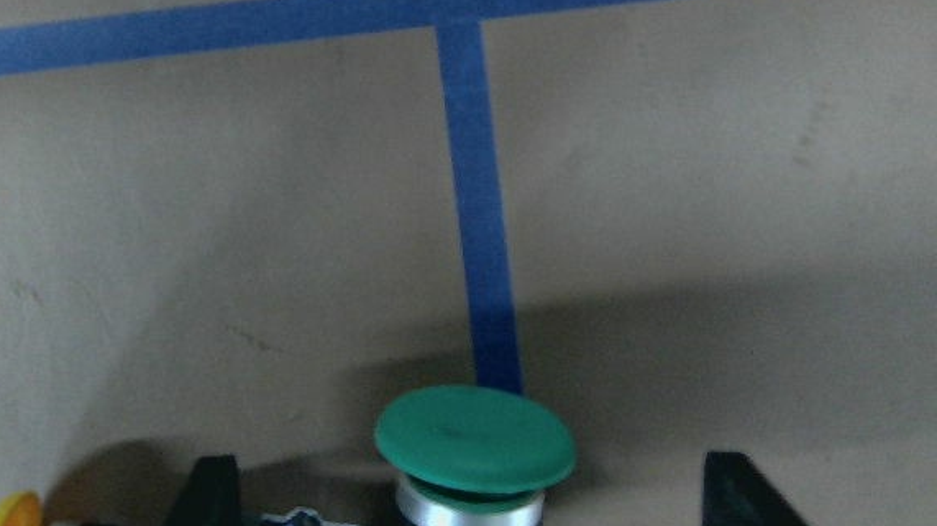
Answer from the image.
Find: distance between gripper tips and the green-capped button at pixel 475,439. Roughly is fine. 0.02 meters
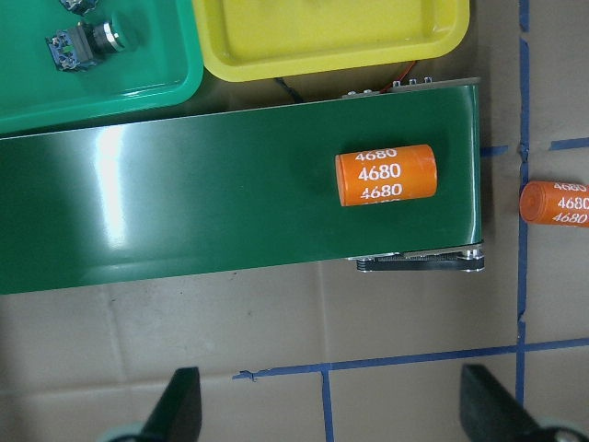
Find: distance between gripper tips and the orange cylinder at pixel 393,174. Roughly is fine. 0.24 meters
